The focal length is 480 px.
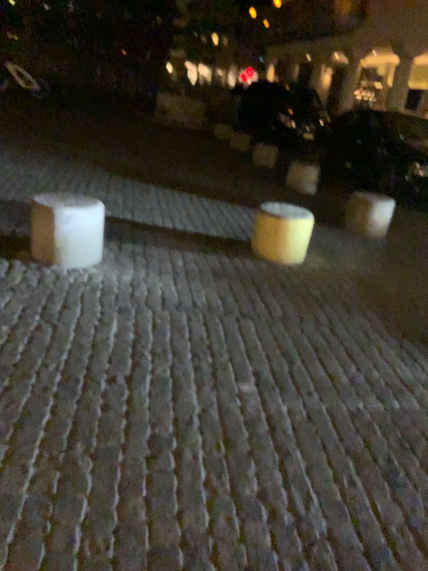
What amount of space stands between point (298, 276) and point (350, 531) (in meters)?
2.55

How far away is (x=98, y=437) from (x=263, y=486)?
66cm

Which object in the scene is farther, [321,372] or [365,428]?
[321,372]

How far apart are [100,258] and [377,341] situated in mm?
2054

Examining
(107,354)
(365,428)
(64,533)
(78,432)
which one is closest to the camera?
(64,533)

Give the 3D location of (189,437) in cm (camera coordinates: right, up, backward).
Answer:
(-10, -64, -195)

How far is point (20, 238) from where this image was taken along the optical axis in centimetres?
377

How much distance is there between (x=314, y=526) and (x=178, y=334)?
4.51 ft

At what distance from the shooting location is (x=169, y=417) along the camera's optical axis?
2.06 m

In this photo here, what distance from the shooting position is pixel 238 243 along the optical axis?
457cm

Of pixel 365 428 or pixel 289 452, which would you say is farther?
pixel 365 428

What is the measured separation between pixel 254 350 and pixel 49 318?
46.2 inches

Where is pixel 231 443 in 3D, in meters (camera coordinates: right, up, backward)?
(0.08, -0.67, -1.96)

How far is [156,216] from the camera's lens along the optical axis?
4863mm

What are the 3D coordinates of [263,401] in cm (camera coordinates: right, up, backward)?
(24, -58, -227)

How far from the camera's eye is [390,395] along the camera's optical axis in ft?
8.20

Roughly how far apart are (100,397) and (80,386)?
121mm

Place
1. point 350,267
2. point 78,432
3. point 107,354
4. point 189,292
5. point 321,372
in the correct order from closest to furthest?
point 78,432 < point 107,354 < point 321,372 < point 189,292 < point 350,267

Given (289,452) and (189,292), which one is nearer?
(289,452)

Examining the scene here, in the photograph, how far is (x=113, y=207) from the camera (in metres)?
4.90

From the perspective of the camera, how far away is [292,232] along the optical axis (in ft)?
13.4

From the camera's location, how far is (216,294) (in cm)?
343

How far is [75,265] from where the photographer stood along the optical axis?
3402mm
